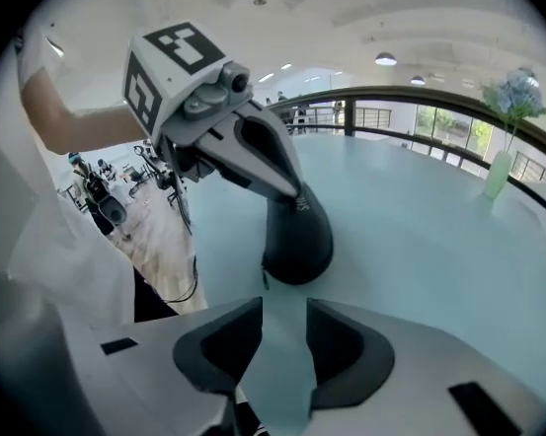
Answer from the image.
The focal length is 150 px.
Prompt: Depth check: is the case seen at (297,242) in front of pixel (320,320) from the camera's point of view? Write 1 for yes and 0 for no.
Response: 0

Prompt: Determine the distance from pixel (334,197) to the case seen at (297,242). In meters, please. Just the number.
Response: 0.167

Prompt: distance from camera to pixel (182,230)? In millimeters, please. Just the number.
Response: 1768

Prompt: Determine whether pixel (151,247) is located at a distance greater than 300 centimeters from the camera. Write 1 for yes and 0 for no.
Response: 0

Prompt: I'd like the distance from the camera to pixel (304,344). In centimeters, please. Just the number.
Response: 9.8

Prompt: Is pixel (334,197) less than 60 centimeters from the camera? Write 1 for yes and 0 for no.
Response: 1

